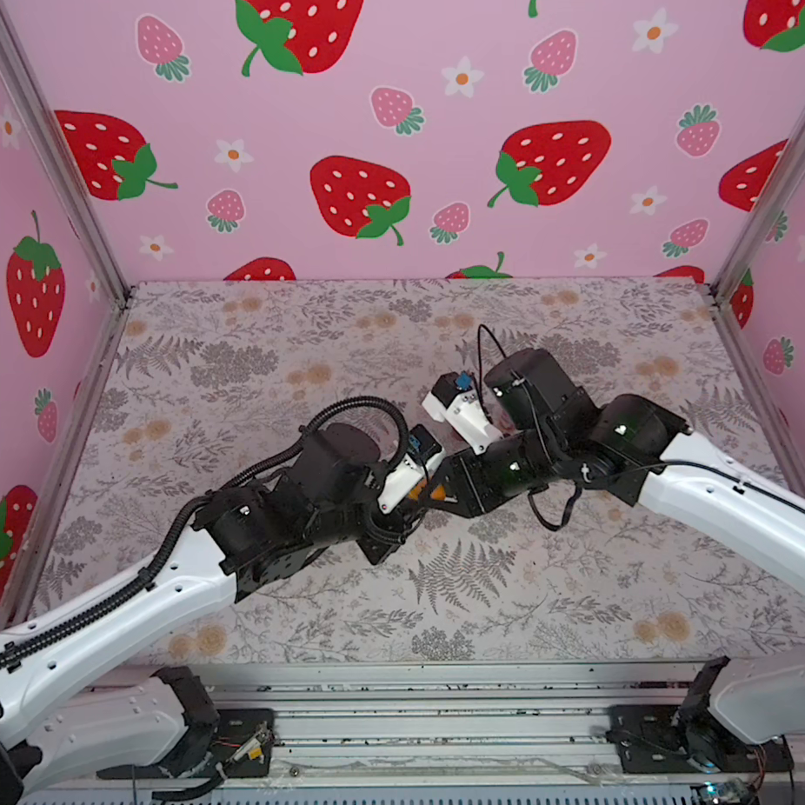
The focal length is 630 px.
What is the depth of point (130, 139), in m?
1.028
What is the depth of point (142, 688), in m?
0.628
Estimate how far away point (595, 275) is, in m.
1.257
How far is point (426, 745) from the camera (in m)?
0.769
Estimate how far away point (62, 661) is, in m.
0.434
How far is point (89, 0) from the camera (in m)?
0.858
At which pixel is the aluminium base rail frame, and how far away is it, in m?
(522, 750), 0.755 m
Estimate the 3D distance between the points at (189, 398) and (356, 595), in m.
0.441
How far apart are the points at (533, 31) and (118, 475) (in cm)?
90.3
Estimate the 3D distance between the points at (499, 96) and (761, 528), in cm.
74.1
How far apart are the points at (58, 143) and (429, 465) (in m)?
0.800
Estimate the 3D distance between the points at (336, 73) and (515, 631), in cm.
83.0
